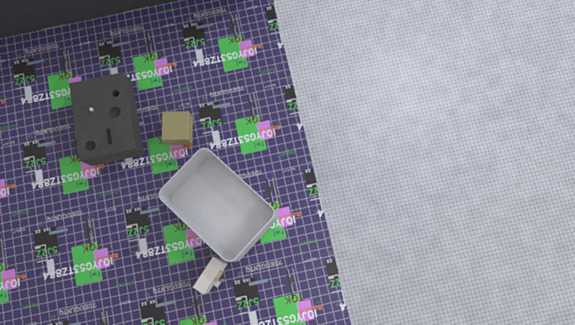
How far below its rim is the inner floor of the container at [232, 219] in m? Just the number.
0.101

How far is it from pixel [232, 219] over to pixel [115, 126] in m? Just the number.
0.330

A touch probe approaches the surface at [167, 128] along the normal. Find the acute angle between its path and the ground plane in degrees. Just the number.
90

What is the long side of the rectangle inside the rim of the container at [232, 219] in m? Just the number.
0.210

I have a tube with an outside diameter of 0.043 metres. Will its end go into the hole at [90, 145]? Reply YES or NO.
NO.

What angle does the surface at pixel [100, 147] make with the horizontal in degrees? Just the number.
0

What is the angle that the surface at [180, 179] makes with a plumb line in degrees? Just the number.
0

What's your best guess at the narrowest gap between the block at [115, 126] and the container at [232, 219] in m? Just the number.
0.116

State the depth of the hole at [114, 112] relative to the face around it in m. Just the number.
0.010

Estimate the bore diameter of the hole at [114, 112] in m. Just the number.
0.026

